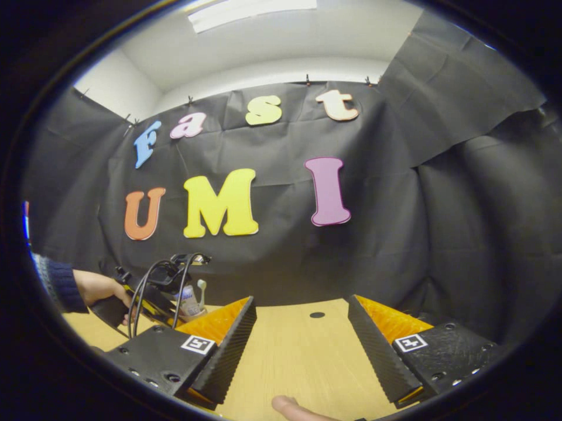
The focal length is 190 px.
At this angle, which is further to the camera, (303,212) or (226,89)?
(226,89)

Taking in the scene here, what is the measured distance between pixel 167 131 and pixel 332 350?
1.45 meters

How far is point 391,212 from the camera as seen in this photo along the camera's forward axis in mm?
691

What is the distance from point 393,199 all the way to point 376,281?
0.41 metres

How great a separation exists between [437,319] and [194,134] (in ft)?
5.46

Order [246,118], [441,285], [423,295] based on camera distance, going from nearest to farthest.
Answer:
[441,285]
[423,295]
[246,118]

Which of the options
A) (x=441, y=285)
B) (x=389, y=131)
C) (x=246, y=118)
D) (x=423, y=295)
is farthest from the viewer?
(x=246, y=118)

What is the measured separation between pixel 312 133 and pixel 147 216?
0.99 meters

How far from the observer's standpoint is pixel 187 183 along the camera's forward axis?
2.746 ft

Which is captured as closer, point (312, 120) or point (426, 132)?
point (426, 132)

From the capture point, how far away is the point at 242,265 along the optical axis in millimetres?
726

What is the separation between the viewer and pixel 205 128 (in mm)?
911

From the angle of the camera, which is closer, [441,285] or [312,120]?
[441,285]

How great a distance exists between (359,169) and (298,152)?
0.939 feet

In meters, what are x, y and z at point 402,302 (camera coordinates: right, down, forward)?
(0.537, 0.478, 0.614)

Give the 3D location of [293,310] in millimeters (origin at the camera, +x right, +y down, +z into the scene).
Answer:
(37, 450, 645)

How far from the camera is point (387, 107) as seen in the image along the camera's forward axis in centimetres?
77.0

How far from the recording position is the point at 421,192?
26.13 inches

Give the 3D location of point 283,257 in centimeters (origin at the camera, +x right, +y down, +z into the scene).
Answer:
(0.8, 21.1, 71.7)

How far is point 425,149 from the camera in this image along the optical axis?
1.958ft

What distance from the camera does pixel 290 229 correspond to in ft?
2.38

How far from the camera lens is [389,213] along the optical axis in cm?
69.3

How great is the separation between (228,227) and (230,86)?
106.6 cm
